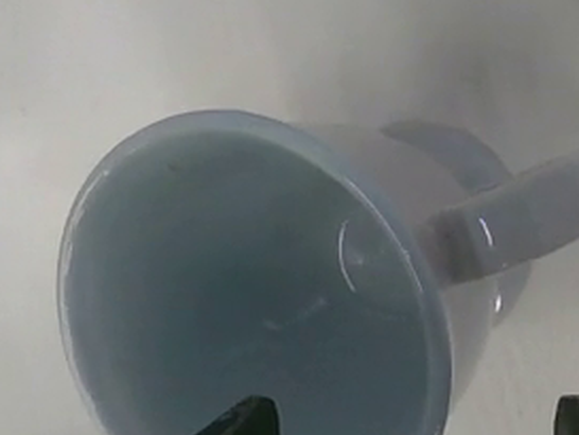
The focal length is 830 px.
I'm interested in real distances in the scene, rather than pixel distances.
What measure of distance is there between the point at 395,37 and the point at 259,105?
4.9 cm

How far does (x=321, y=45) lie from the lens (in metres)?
0.24

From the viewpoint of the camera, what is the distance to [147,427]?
0.592 feet

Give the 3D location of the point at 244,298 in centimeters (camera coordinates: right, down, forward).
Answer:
(-1.0, 2.0, 20.5)

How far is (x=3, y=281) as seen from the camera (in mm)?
332

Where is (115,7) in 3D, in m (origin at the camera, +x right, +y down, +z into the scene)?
(-0.053, -0.065, 0.279)

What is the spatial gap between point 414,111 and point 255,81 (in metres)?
0.05

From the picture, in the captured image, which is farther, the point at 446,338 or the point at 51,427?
the point at 51,427

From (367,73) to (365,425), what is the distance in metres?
0.11

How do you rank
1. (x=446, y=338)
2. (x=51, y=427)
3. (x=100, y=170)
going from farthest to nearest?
(x=51, y=427)
(x=100, y=170)
(x=446, y=338)

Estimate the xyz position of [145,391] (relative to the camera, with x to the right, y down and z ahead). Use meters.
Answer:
(-0.031, 0.038, 0.184)

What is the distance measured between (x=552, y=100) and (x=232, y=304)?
0.316ft

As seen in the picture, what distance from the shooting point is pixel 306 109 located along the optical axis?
0.820 ft

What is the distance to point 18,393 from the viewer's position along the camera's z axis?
0.34m

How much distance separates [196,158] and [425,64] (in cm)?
8.9

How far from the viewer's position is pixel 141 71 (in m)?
0.28

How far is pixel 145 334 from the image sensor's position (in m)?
0.19

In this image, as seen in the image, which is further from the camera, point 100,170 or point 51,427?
point 51,427

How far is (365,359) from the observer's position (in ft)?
0.67

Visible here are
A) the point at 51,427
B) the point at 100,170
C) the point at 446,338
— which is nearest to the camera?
the point at 446,338

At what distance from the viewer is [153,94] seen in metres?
0.28

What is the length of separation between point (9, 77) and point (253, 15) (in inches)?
3.98
